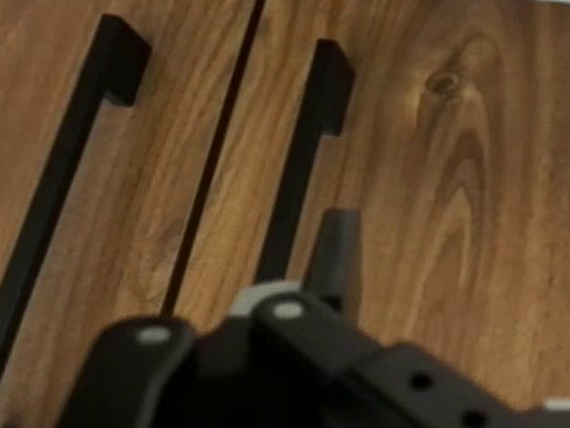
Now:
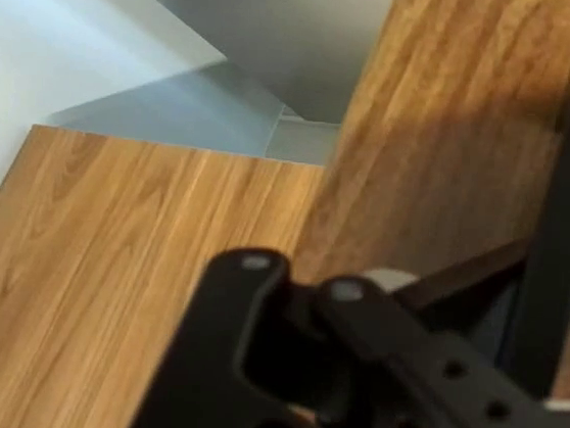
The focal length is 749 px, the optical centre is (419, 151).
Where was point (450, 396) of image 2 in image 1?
on the gripper
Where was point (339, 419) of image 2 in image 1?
on the gripper
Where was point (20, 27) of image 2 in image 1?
out of view
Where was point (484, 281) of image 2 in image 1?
on the gripper
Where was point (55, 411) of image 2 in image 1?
out of view
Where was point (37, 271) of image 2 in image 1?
out of view
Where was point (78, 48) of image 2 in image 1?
out of view
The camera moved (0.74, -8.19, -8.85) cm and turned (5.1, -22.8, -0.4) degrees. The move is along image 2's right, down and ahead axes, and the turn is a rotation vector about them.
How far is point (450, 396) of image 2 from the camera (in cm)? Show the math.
In image 1: it moves with the camera, so can't triangulate
Estimated depth ≈ 8.6 cm
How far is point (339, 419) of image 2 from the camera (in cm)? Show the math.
In image 1: it moves with the camera, so can't triangulate
Estimated depth ≈ 10.2 cm
